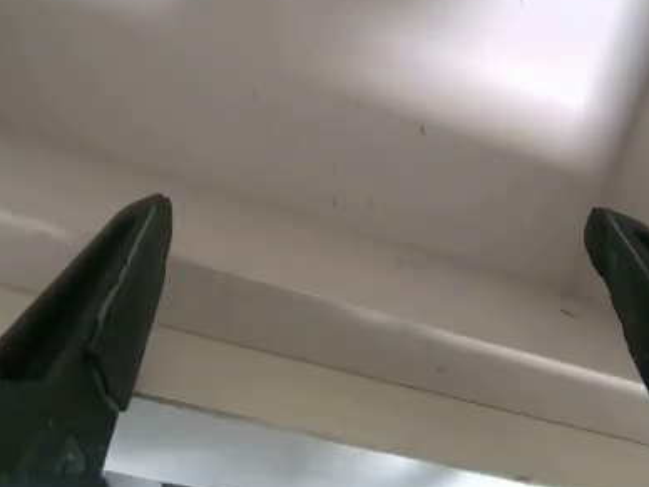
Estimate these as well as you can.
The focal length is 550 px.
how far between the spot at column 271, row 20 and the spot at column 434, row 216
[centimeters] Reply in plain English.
They're about 12.3 cm apart.
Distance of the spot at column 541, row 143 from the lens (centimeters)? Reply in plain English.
27.4 cm, roughly.
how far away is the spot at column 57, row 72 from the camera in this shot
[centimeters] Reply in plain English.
Depth: 25.2 cm.
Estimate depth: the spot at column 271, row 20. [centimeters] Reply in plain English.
Estimated at 25.4 cm.
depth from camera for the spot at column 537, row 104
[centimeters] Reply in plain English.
Approximately 26.9 cm.
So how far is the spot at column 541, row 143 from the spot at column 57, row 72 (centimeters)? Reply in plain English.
It's about 23.4 cm.
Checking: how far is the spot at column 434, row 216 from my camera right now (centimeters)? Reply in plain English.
It's about 27.9 cm away.
